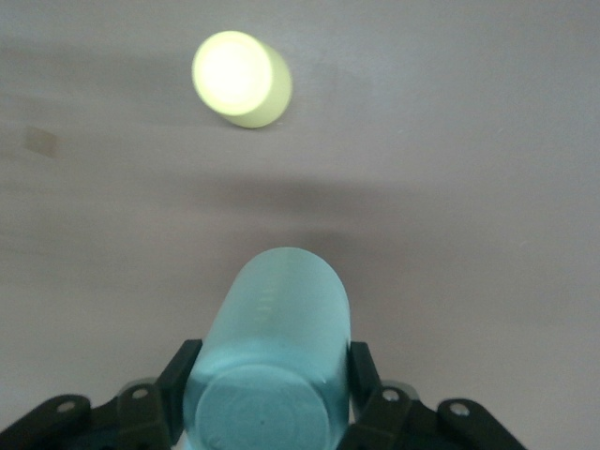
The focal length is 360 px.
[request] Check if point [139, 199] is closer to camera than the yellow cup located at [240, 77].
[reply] No
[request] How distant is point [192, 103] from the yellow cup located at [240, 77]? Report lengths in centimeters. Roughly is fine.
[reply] 10
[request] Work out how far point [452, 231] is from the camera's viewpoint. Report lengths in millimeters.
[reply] 364
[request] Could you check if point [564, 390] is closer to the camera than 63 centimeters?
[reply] Yes
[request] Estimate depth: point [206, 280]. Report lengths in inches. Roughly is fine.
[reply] 15
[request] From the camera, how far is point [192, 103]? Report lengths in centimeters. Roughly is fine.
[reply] 34
